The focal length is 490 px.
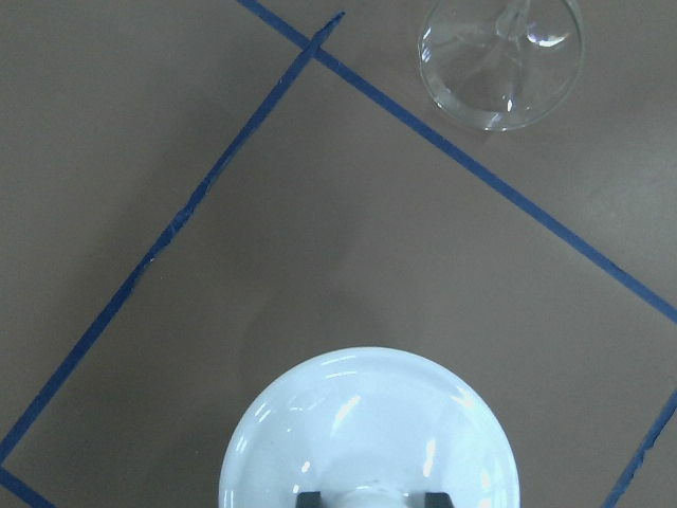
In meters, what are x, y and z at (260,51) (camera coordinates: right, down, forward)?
(-0.063, -0.165, 0.394)

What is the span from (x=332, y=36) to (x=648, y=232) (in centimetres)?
30.3

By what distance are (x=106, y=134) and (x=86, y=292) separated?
122mm

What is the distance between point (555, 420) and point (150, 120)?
393mm

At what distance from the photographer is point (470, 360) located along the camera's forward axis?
0.38m

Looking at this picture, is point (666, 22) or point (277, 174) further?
point (666, 22)

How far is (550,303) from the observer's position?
39.0 centimetres

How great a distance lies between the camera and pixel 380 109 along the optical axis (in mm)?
396

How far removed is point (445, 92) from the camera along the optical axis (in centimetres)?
40.0

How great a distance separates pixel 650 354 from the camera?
392mm

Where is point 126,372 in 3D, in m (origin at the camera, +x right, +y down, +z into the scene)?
(-0.158, 0.086, 0.366)

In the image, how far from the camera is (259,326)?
37.5cm

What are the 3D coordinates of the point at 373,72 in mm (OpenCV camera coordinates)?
(28, -149, 398)

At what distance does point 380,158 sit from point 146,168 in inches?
7.18

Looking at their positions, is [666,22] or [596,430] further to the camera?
[666,22]

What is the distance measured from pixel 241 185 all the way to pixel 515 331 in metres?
0.24

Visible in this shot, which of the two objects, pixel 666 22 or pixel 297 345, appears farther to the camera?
pixel 666 22

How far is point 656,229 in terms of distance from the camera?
401 millimetres

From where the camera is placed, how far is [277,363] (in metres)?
0.37

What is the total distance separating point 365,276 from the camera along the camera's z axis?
0.38 meters

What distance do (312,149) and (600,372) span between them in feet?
0.94
